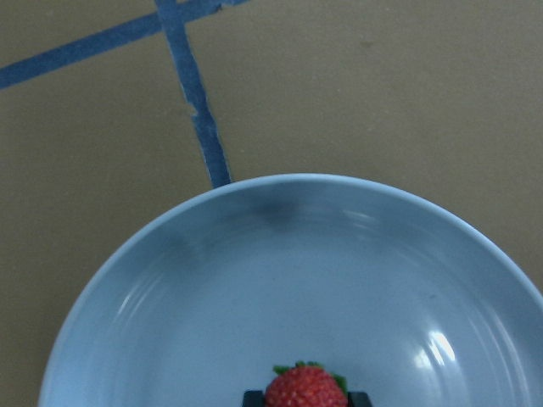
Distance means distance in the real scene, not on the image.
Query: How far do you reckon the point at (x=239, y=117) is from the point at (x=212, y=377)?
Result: approximately 4.4 in
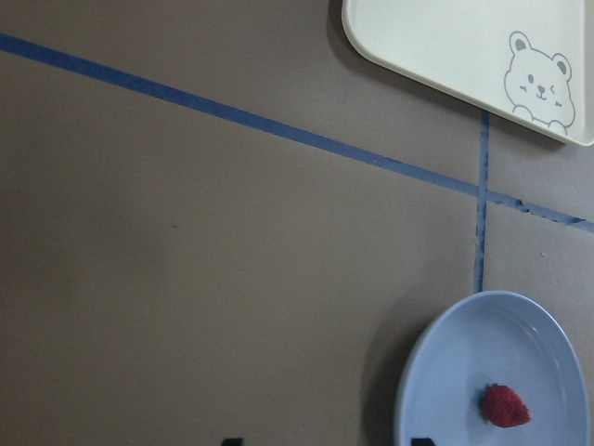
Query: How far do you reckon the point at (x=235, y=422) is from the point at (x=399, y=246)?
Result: approximately 6.8 in
